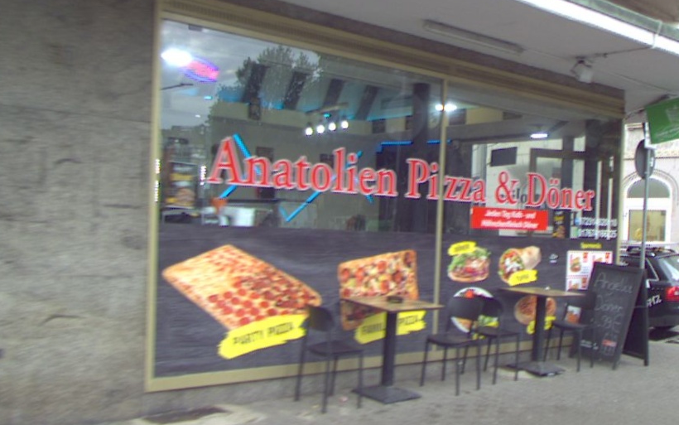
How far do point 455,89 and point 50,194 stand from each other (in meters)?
4.15

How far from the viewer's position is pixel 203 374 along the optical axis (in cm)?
586

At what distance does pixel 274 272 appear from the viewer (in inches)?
247

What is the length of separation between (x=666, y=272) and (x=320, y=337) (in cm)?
883

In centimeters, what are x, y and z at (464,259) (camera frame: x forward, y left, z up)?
(762, -117, -42)

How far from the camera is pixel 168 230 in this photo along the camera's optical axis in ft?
18.7

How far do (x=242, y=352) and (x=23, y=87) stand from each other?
2343 mm

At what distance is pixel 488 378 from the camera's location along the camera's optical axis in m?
7.38

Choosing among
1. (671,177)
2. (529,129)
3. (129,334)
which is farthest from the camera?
(671,177)

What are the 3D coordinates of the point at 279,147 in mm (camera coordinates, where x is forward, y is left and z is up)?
(11929, 859, 902)

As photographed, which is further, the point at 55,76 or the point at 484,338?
the point at 484,338

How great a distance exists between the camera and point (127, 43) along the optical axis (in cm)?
551

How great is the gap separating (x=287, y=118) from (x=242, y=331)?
569cm

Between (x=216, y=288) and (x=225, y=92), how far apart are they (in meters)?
5.48

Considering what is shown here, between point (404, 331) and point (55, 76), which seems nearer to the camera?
point (55, 76)

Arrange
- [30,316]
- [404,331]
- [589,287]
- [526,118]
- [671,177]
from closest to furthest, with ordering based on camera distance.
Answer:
[30,316] → [404,331] → [589,287] → [526,118] → [671,177]

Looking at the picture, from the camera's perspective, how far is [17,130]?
5.09 metres

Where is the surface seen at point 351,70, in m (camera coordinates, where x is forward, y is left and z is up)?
(7.23, -0.11, 1.19)

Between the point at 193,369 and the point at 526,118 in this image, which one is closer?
the point at 193,369

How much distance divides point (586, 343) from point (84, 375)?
545 cm

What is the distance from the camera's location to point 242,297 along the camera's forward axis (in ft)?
20.1

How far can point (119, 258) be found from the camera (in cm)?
549

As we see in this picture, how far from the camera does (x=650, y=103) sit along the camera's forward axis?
935 centimetres
